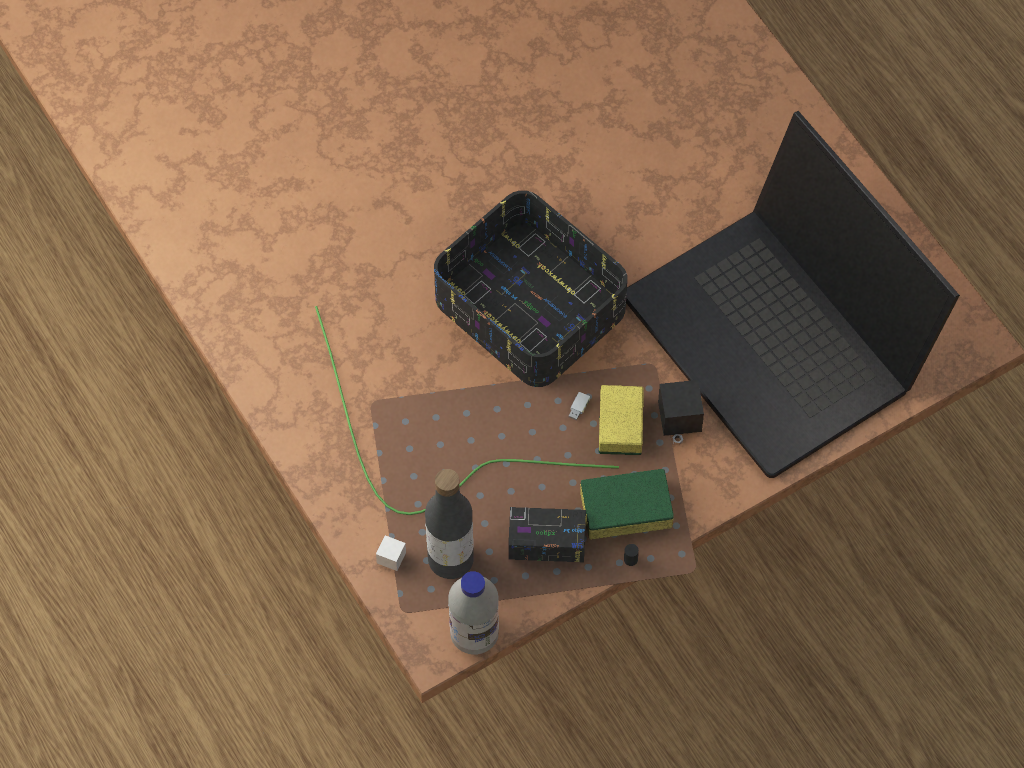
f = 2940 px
depth from camera for the cap located at (x=631, y=554)
Tell me briefly.
Answer: I'd say 3.81m.
Is the gap between the camera and the surface at (x=265, y=686) smaller than 2m?
Answer: No
Calculate the distance from the block located at (x=391, y=553) to the cap located at (x=631, y=554). Tell me briefly.
Answer: Approximately 0.31m.
Tell me the distance from the viewpoint to the block located at (x=391, y=553). Tell me briefly.
Answer: The block located at (x=391, y=553) sits about 3.81m away.
camera to the sponge located at (x=626, y=503) distance pls
Tell me briefly.
Answer: It's roughly 3.84m from the lens.
Checking: how far is the box located at (x=546, y=534) from my camera right now? Tell me briefly.
Answer: 3.81m from the camera.
